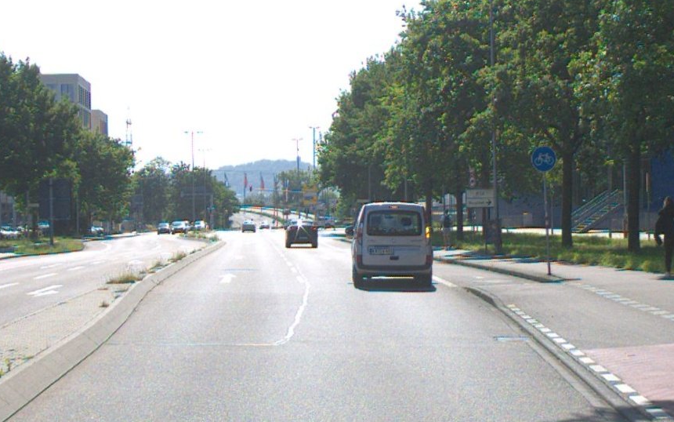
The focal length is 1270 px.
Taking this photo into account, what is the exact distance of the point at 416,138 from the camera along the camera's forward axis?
2865 inches

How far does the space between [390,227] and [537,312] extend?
810cm

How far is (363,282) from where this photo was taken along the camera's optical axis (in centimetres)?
2764

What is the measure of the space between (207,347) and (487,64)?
3642cm

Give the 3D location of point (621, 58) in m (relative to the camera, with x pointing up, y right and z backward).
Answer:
(3.99, 7.85, -34.66)

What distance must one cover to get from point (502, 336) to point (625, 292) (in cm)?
616

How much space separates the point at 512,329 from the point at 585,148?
33.7m

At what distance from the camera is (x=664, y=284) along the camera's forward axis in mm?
23406

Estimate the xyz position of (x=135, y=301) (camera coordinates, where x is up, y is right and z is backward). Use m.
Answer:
(-1.47, -3.39, -21.50)

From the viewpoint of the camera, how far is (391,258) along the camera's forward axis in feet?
89.4

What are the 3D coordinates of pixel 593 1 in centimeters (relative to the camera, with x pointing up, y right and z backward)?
(622, 803, -3935)

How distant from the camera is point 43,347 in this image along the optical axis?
1297 centimetres

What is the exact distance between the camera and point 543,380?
38.7 feet

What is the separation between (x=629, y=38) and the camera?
36.6 metres

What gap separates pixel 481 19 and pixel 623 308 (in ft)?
113

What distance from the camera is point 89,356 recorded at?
13710 millimetres

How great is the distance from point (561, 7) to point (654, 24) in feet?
21.4

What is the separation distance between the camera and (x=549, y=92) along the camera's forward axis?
4444 centimetres
